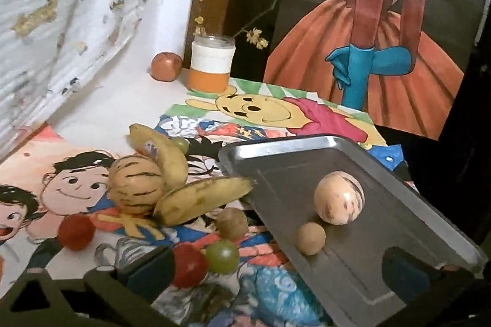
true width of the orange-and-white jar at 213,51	7.8cm.
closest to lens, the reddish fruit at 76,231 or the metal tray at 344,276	The reddish fruit.
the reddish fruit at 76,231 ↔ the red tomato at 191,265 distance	9.4cm.
